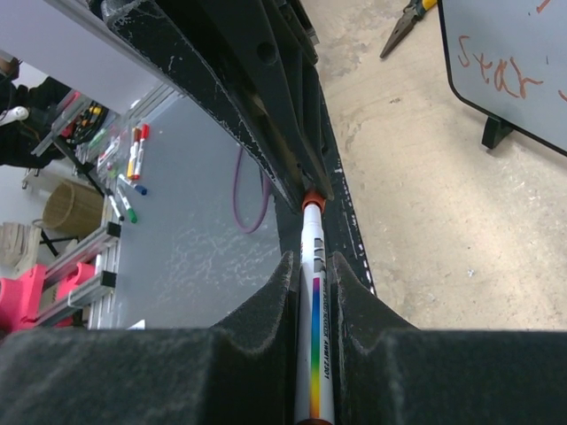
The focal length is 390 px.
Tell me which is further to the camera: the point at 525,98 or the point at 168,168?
the point at 168,168

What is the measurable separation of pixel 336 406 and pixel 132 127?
95.2cm

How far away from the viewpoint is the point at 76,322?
2.699 feet

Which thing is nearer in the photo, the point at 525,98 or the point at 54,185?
the point at 525,98

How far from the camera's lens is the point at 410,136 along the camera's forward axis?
0.429 m

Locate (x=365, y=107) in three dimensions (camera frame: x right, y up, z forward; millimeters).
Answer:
(106, 135, 490)

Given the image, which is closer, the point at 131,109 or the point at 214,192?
the point at 214,192

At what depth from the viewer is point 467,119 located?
389 millimetres

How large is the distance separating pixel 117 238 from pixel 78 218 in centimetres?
193.5

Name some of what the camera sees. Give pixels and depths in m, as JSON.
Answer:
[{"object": "marker", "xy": [312, 230], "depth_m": 0.168}]

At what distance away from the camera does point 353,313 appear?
0.316ft

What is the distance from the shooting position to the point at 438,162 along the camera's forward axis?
15.55 inches

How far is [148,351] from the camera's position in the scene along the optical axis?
0.122 ft

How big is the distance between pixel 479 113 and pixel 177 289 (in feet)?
1.591

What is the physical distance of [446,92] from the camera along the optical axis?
41.8cm

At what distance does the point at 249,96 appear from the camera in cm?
18.1

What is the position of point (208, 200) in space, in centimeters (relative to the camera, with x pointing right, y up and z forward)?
(-11.9, 1.9, 63.6)

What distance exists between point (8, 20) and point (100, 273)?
55.4 centimetres
